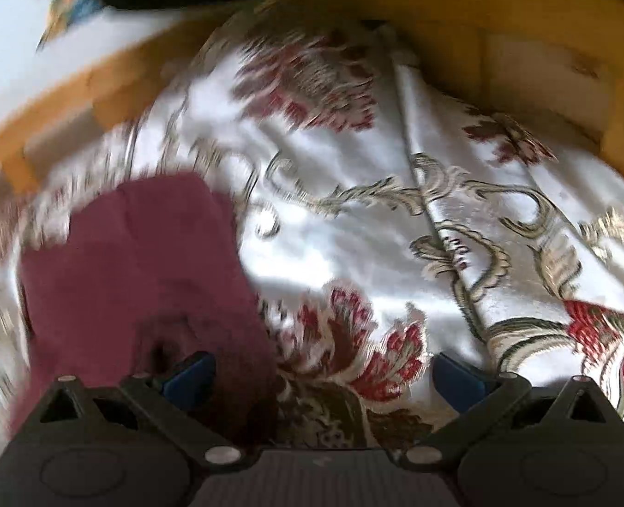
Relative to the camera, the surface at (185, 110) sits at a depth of three hundred forty millimetres.
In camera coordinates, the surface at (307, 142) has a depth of two hundred seventy-three millimetres.
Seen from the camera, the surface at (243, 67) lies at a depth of three hundred seven millimetres.
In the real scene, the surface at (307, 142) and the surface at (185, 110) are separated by one hundred sixty-seven millimetres, point to point.
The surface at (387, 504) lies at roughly forty-one millimetres from the camera.
